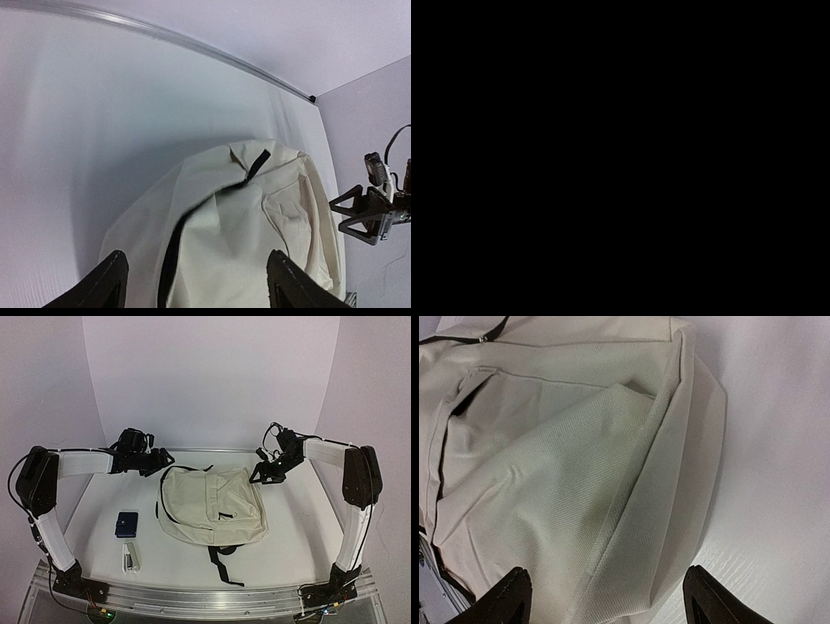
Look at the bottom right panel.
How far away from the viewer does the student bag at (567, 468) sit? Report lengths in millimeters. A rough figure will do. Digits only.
122
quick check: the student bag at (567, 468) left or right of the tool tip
left
